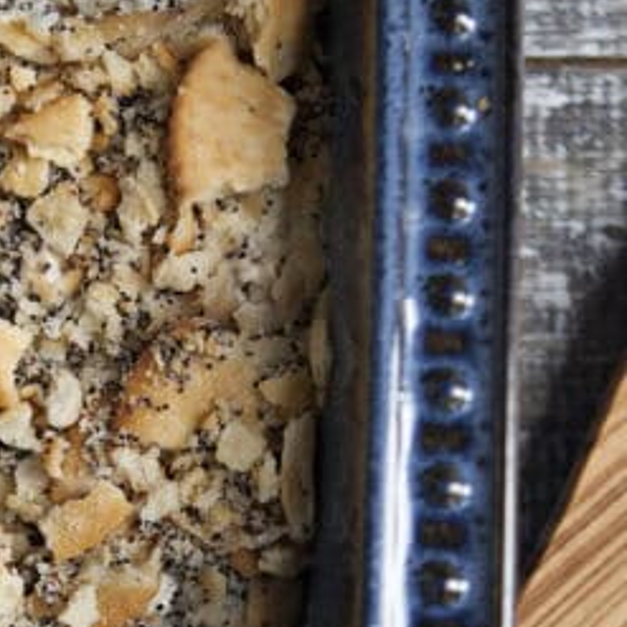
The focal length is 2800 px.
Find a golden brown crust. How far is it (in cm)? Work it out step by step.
Pixel: (227, 128)
Endpoints: (219, 196), (229, 44)
Size in pixels = √((229 − 219)² + (196 − 44)²) = 152 px
Actual size ≈ 2.4 cm
Distance = focal length × actual size ÷ size in pixels = 2800 × 2.4 ÷ 152 = 44.2 cm
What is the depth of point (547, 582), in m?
0.470
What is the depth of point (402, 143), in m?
0.421
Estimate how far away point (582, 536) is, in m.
0.470
